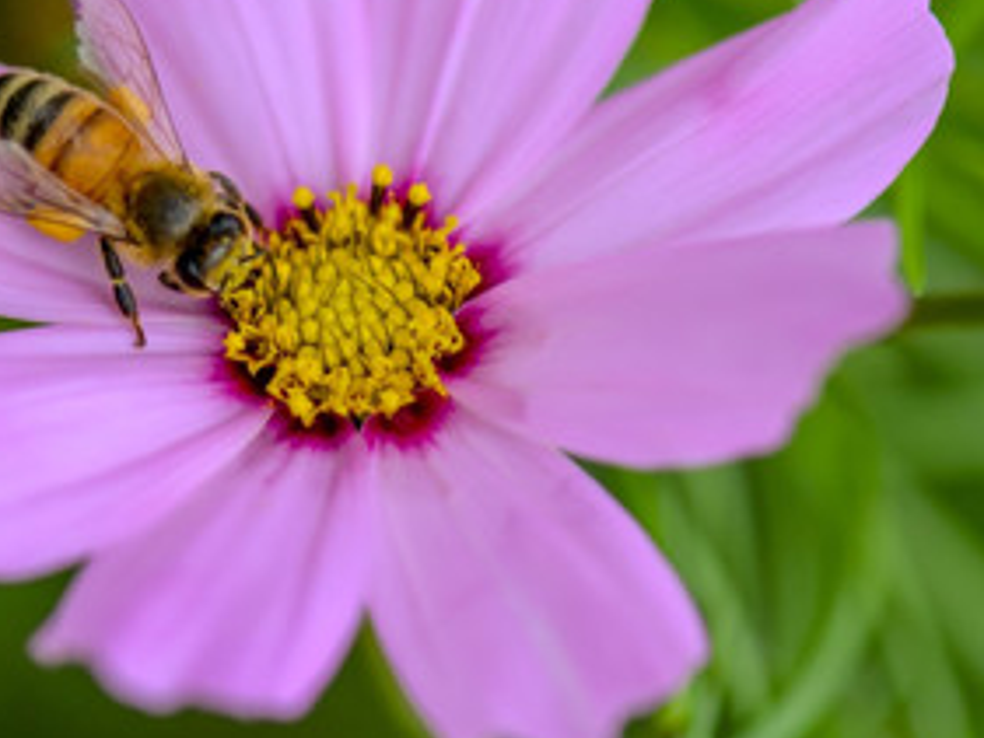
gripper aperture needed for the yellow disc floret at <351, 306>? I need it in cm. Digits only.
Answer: 1.3
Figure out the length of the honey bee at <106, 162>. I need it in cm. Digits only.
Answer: 1.5
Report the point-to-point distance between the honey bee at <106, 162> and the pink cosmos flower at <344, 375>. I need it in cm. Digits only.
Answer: 1.7
